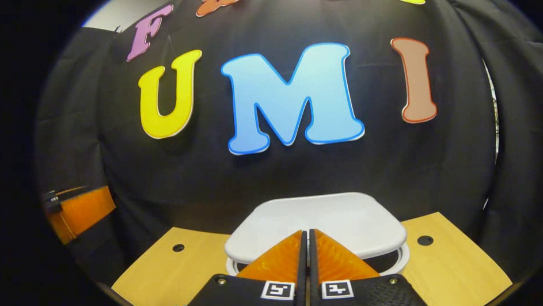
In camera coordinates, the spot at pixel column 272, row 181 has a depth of 49.7 centimeters.
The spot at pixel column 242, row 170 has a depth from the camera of 51.2 centimeters.
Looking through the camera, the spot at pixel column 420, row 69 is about 33.9 centimeters away.
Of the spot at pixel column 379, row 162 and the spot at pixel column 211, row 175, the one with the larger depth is the spot at pixel column 211, row 175.
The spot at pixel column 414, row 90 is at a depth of 36.2 centimeters.
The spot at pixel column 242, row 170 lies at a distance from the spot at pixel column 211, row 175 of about 11.2 centimeters.
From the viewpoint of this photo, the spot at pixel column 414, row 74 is 34.8 centimeters away.
